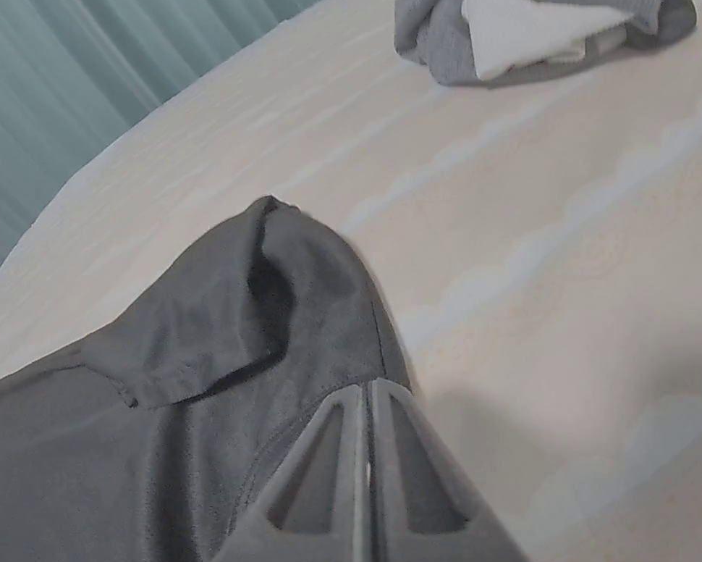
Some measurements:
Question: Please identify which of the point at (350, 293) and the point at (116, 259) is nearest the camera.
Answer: point at (350, 293)

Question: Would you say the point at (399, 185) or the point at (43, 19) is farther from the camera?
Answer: point at (43, 19)

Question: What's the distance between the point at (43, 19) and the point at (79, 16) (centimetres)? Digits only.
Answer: 17.0

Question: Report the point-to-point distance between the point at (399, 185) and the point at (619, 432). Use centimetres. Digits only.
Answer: 14.3

